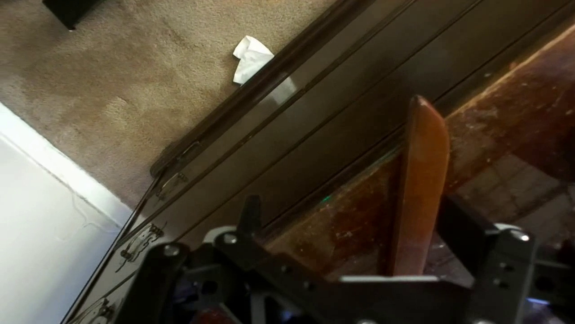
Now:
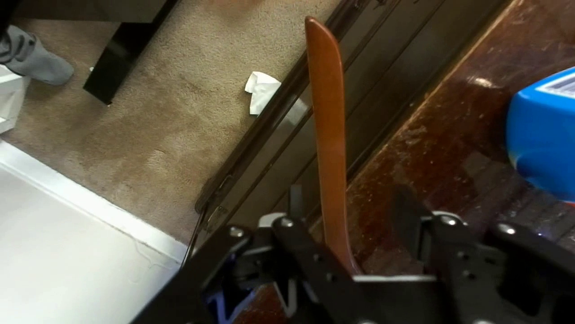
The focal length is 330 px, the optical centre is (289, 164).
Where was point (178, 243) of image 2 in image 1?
[123, 205]
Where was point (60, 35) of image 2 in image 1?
out of view
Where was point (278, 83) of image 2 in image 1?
[271, 55]
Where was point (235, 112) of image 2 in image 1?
[217, 76]
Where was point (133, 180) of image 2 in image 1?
[85, 125]
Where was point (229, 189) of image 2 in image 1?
[194, 156]
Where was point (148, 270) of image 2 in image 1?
[81, 228]
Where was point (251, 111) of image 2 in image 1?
[235, 79]
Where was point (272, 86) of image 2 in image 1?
[263, 57]
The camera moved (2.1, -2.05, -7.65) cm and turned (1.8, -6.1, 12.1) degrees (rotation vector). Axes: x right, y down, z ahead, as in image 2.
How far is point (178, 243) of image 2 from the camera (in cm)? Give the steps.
Same point in image 1: (123, 205)
Lens distortion: small
Corrected for the turn = (123, 205) rotated by (-1.8, 6.1, -12.1) degrees = (177, 243)
Shift in x = 177 - 178 = -1 px, too small to triangulate
Depth ~ 123.6 cm
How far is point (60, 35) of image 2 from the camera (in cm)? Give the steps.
Same point in image 1: out of view, so can't triangulate
Depth ~ 95.3 cm
